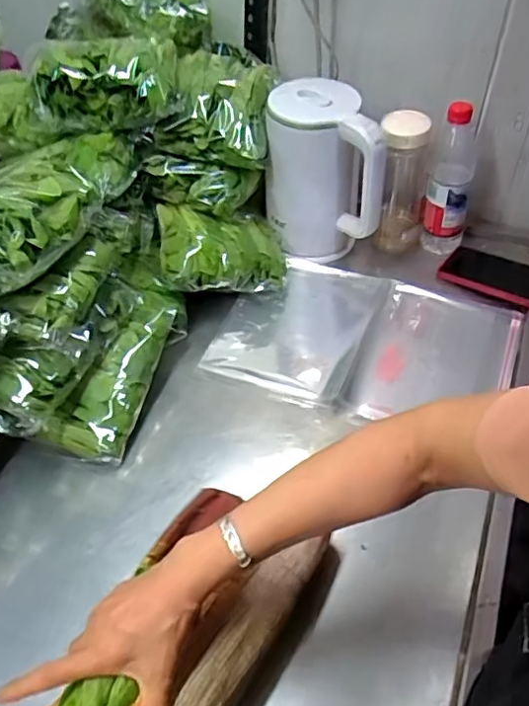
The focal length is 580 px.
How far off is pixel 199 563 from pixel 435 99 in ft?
3.294

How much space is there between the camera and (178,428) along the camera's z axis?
2.354ft

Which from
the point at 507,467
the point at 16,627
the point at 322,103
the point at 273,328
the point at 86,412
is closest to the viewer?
the point at 507,467

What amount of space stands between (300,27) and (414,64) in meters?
0.332

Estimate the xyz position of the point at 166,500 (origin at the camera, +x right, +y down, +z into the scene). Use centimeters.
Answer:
(-10.8, 16.2, 65.0)

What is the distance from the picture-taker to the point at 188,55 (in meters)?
0.790

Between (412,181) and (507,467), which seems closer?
(507,467)

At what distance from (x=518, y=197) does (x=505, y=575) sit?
57.8cm

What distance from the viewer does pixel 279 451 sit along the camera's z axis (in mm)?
689

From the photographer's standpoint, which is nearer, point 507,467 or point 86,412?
point 507,467

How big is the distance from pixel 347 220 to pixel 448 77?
0.446m

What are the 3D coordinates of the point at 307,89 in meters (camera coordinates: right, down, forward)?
(0.058, -0.356, 0.763)

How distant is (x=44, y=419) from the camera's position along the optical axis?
0.631 m

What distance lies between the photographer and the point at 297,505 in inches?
17.82

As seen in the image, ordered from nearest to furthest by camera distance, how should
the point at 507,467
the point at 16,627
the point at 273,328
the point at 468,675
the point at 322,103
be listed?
the point at 507,467, the point at 468,675, the point at 16,627, the point at 322,103, the point at 273,328

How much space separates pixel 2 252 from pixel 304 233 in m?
0.445

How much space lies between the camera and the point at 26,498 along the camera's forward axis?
25.73 inches

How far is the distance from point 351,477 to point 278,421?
0.274m

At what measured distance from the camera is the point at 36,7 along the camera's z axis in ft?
3.584

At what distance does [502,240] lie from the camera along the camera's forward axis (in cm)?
87.2

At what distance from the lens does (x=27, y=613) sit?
0.585 meters

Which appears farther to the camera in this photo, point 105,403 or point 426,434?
point 105,403

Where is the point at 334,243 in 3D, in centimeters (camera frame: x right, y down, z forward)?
(10.7, -16.8, 87.3)
